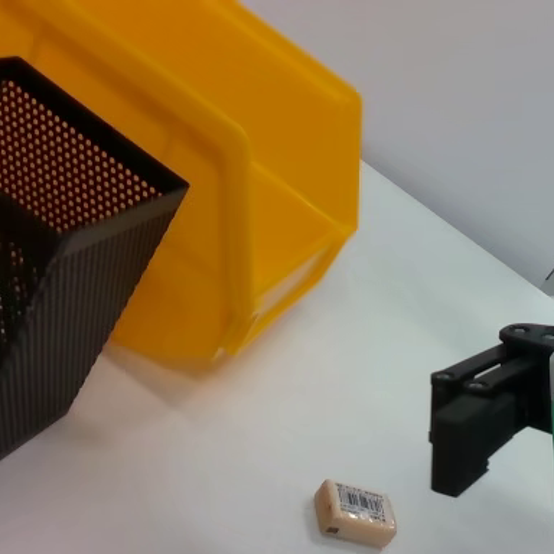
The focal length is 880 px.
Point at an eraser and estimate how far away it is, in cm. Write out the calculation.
Pixel: (355, 511)
Edges: (313, 504), (395, 526)
Size in the image = √((395 − 313)² + (526 − 504)²) = 85 px
Actual size ≈ 3.6 cm
Depth = focal length × actual size / size in the image = 880 × 3.6 / 85 = 37.3 cm
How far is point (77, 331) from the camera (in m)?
0.282
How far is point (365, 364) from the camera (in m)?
0.493
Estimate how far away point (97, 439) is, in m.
0.337
